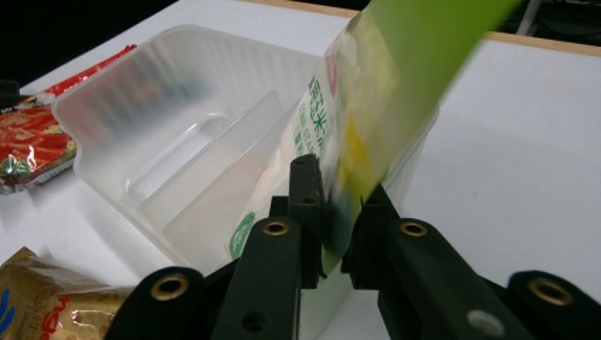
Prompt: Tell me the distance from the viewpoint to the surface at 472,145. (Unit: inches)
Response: 9.6

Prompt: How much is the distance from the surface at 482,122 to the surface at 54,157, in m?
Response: 0.381

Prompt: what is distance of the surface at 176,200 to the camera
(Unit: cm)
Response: 18.7

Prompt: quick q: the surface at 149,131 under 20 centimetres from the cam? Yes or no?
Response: no

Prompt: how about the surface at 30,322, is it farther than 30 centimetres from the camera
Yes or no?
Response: no

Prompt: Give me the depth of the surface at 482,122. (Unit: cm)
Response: 25.7

